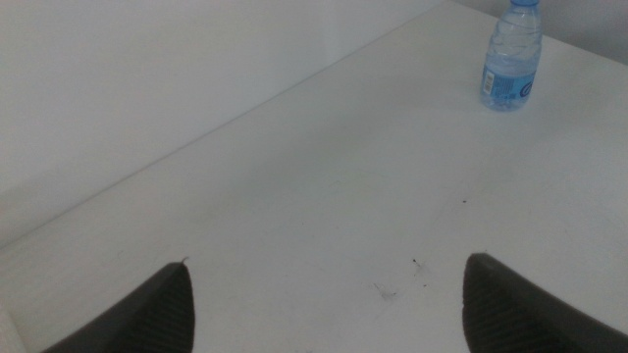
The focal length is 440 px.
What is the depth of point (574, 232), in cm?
47.2
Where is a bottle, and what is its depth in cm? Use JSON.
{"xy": [513, 53], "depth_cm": 54.6}
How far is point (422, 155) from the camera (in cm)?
57.7
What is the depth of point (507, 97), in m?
0.591
